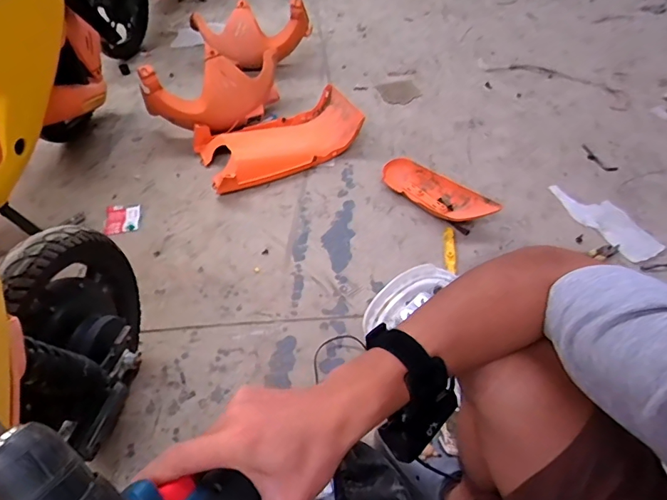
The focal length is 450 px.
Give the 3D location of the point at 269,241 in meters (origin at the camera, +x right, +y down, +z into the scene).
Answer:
(-0.160, -0.021, 1.122)

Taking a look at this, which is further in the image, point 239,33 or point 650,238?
point 239,33

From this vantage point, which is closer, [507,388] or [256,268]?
[507,388]

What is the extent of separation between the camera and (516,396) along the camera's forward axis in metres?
0.370

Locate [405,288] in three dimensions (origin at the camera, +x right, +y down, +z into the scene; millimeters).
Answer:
(160, 84, 991)

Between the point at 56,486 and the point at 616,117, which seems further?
the point at 616,117

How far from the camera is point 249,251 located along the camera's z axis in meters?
1.103

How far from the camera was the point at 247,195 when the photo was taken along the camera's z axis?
1254 mm

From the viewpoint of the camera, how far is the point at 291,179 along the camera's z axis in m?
1.283

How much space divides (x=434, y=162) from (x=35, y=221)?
112.7 centimetres

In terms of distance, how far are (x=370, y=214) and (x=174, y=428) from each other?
68.2 cm

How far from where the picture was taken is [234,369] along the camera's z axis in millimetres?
885

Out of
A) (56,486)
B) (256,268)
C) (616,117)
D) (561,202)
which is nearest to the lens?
(56,486)

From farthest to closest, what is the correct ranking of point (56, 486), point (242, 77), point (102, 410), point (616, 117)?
1. point (616, 117)
2. point (242, 77)
3. point (102, 410)
4. point (56, 486)

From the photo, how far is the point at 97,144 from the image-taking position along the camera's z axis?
4.709ft

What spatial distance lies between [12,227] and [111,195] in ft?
0.854

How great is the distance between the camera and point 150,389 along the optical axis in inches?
33.76

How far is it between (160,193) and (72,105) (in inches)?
12.11

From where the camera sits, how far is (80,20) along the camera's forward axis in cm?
121.3

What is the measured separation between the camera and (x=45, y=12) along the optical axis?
102.4cm

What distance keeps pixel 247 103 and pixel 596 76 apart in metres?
1.450

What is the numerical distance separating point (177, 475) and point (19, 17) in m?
1.095

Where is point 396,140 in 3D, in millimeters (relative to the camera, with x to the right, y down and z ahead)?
(202, -351, 1436)
